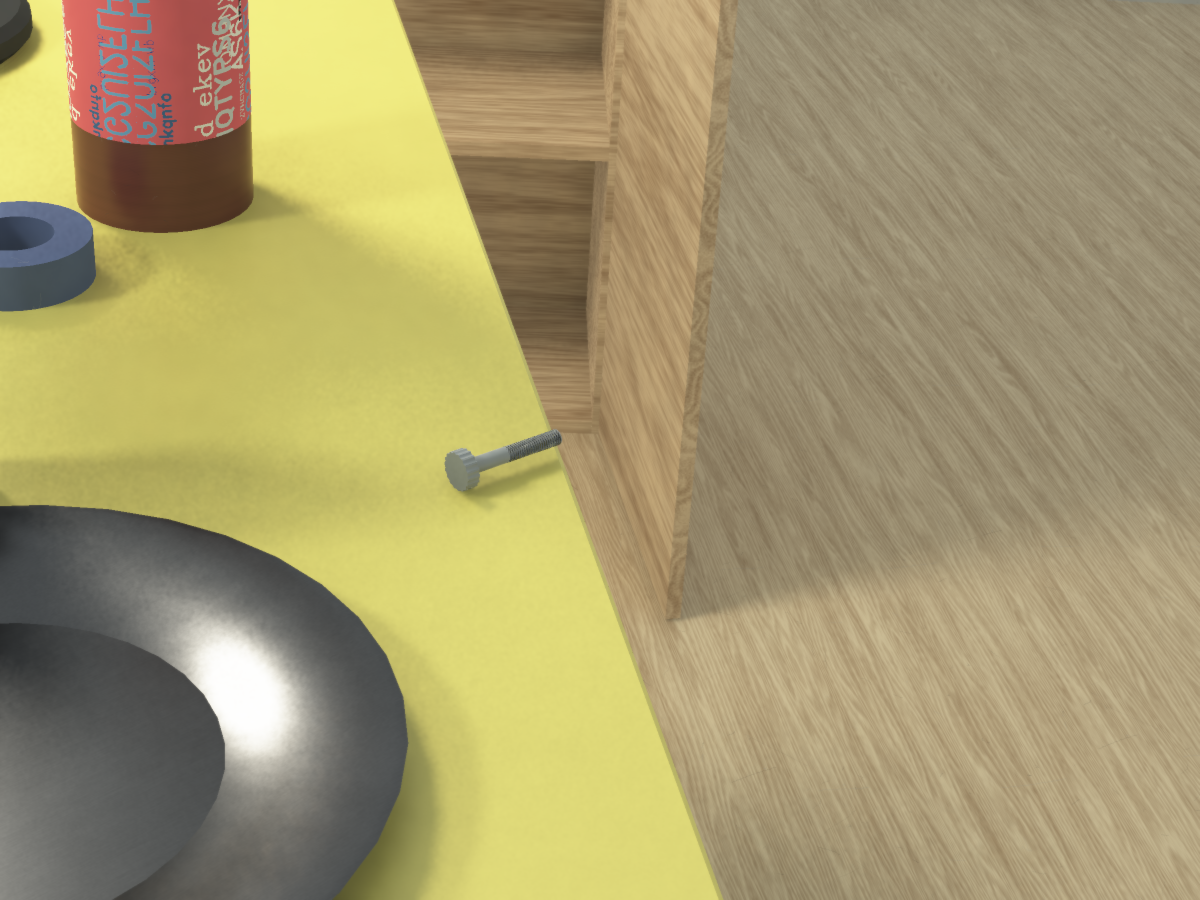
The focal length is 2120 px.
> Who is nearer to the camera, the point at (250, 24) or the bolt at (471, 466)?
The bolt at (471, 466).
> Which is closer to the camera if you compare the point at (219, 212) and the point at (421, 70)?
The point at (219, 212).
> Say whether the point at (127, 91) is located less than 100 centimetres from the camera that shot this.
Yep.
> Not the pixel distance, the real one: how far is the bolt at (471, 466) from the point at (219, 212)? Roughly is fine. Say it as you would aloud.
Twenty-four centimetres.
